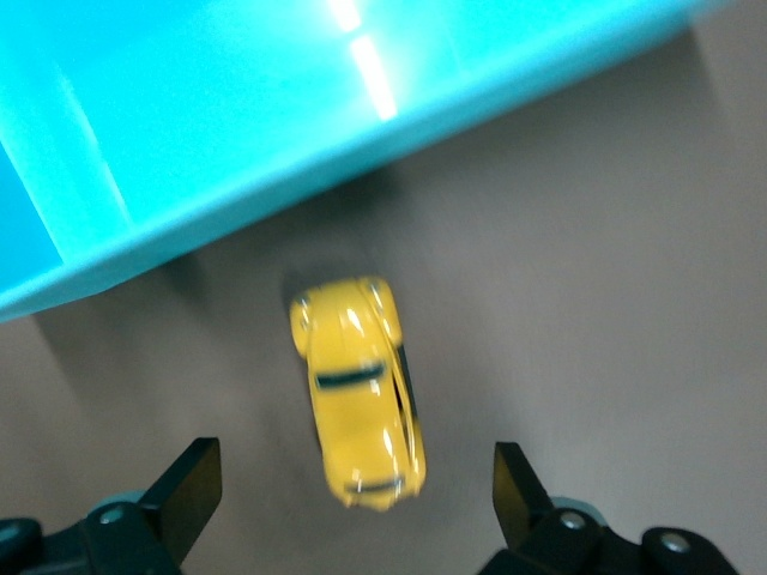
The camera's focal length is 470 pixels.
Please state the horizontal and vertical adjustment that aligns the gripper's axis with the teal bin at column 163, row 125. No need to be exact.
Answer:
The alignment correction needed for the teal bin at column 163, row 125 in the gripper's frame is 9 centimetres left and 14 centimetres up.
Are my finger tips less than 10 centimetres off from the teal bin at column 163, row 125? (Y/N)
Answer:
N
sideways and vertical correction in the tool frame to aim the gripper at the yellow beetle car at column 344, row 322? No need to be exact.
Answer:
The gripper should go 1 centimetre left and 5 centimetres up.
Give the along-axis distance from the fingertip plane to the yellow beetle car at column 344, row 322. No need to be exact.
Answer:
3 centimetres from the fingertips.
